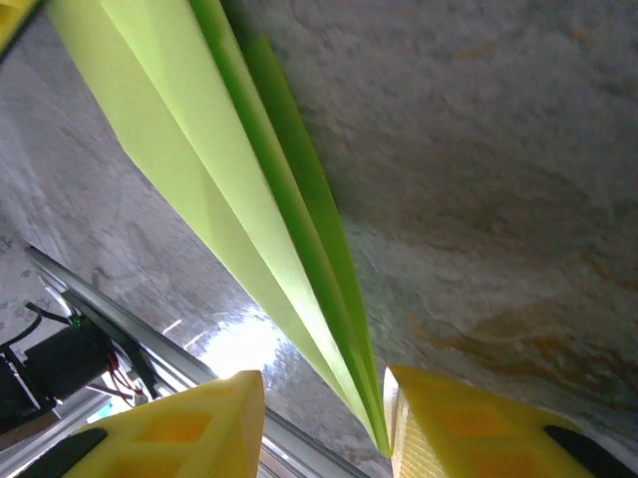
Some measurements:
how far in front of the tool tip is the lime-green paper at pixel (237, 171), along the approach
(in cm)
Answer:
1.3
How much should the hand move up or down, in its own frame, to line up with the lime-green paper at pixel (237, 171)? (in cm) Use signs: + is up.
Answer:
4.9
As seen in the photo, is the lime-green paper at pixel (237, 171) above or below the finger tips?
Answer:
above
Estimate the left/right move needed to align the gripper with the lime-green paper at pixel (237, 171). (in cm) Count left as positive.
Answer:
1.9
